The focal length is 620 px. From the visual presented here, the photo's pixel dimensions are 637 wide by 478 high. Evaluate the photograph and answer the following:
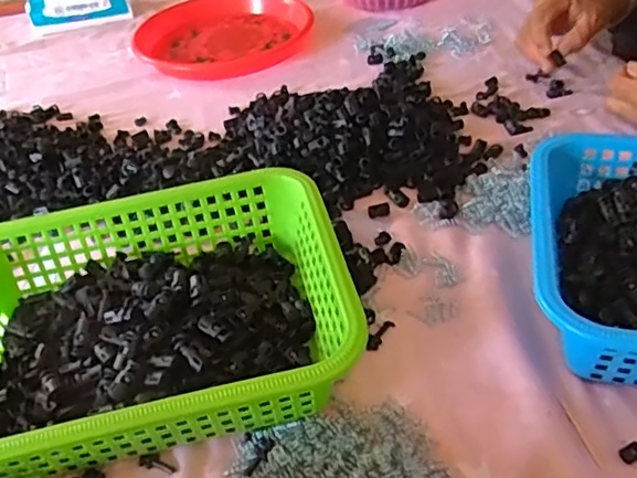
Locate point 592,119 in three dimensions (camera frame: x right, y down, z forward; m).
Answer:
(0.292, -0.128, 0.684)

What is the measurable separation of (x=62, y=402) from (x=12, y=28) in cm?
79.8

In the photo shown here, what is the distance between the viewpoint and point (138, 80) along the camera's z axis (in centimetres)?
82.8

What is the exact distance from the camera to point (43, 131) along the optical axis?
28.15 inches

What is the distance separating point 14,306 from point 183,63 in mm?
454

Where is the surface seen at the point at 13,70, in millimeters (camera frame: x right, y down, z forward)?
(-446, -247, 883)

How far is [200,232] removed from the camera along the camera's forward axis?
20.74 inches

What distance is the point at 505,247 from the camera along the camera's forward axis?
21.01 inches

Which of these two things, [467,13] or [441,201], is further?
[467,13]

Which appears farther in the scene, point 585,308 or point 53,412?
point 585,308

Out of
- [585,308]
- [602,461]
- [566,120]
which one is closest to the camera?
[602,461]

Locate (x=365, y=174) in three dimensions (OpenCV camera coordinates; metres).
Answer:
(0.046, -0.063, 0.613)

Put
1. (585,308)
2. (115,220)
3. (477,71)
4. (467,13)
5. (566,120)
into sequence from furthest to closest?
(467,13) > (477,71) > (566,120) > (115,220) > (585,308)

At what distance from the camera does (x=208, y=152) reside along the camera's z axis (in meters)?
0.653

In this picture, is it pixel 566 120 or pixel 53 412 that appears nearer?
pixel 53 412

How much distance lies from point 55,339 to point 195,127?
0.338 m

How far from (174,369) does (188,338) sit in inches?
1.00

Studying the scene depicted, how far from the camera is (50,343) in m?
0.459

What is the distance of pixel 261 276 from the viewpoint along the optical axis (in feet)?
1.653

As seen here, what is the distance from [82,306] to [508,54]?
617 millimetres

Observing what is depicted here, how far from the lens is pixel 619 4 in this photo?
73.7 centimetres

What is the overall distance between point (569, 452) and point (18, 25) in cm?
99.7

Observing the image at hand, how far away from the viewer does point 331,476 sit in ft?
1.263
